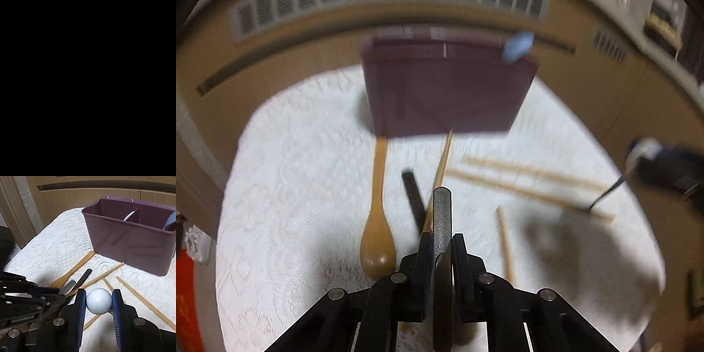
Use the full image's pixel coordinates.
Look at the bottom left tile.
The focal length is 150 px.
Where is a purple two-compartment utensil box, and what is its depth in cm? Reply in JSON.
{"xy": [131, 242], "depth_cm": 25.6}
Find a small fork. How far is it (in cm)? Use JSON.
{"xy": [83, 278], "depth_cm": 30.0}
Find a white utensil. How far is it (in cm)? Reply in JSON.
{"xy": [130, 215], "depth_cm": 27.8}
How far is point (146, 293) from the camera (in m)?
0.25
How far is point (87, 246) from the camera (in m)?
0.38
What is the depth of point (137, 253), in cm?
26.6
